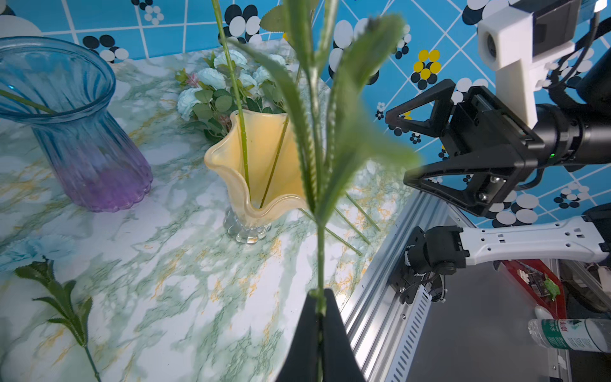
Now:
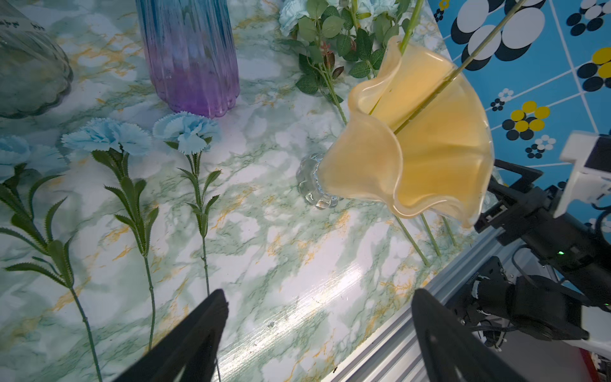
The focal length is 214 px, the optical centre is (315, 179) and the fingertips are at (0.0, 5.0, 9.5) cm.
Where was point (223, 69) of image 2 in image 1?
[131, 165]
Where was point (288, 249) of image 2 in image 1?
[230, 289]
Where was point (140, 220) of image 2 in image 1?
[75, 316]
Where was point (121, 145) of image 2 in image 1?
[43, 255]
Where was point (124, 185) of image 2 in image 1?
[53, 289]
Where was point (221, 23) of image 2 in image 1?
[113, 134]
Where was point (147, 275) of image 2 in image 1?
[91, 365]
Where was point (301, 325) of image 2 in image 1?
[259, 351]
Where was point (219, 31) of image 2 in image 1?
[113, 141]
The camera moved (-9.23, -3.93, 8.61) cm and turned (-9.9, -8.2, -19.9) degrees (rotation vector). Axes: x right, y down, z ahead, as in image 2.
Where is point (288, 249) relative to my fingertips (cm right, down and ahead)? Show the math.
In image 1: (230, 289)
Lens distortion: small
With the camera's turn undone = (230, 289) rotated by (9.9, 8.2, 19.9) degrees = (245, 216)
Parallax in x = 245 - 288 = -43 px
Pixels from centre = 245 - 315 = -70 px
Depth = (focal length · move right - pixels from centre · move ahead) / parallax = (214 · (-9.23) - (-70) · 8.61) / (-43) = (-1975.22 - (-602.7)) / (-43) = -1372.52 / (-43) = 31.9 cm
Right of the camera ≈ -4.1 cm
Down from the camera ≈ 9.8 cm
Offset = (right, down, depth) - fingertips = (-4.1, 9.8, 31.9) - (0.0, 5.0, 9.5) = (-4.1, 4.8, 22.4) cm
Would closing now pinch that exact spot? no
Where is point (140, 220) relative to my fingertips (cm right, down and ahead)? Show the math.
In image 1: (75, 316)
Lens distortion: small, but non-square pixels can throw off triangulation
Depth ≈ 25.0 cm
Right of the camera ≈ -20.6 cm
Down from the camera ≈ 4.5 cm
Offset = (right, down, depth) - fingertips = (-20.6, 4.5, 25.0) - (0.0, 5.0, 9.5) = (-20.6, -0.5, 15.5) cm
Would closing now pinch that exact spot? no
